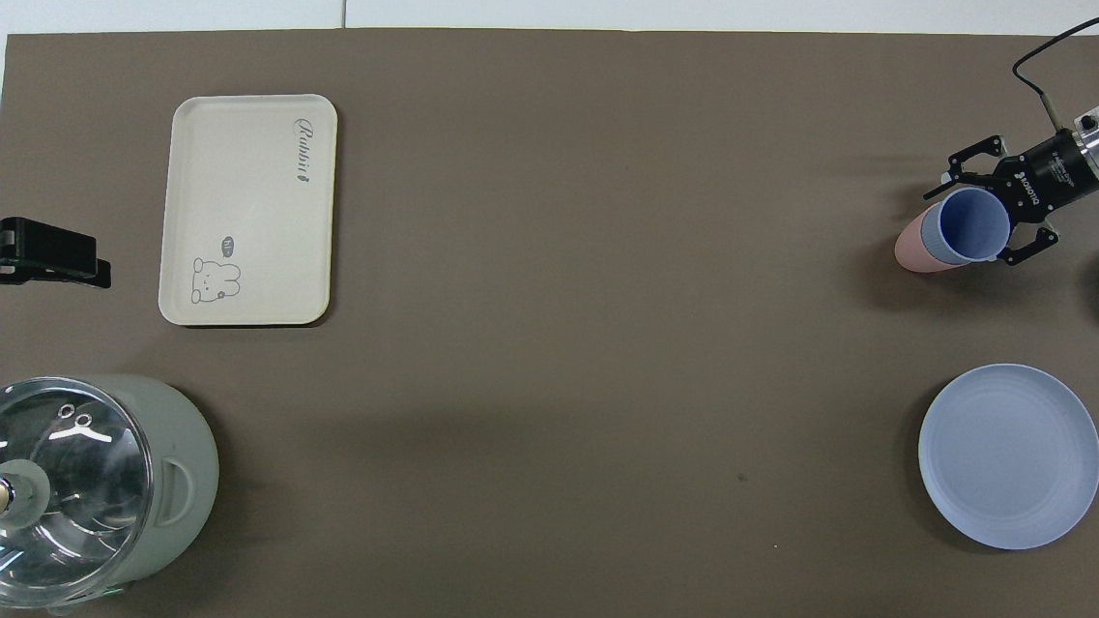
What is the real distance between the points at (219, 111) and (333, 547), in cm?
59.1
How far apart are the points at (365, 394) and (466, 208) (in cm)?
27.2
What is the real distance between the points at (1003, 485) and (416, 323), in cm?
76.7
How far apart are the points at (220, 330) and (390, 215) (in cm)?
25.9
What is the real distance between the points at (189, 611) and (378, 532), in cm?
24.4
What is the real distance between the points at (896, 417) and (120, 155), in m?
1.077
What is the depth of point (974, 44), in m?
0.903
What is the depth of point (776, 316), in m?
0.853
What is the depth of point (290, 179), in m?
0.874
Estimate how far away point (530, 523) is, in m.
0.829
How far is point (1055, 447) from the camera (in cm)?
83.5
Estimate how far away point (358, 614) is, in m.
0.814
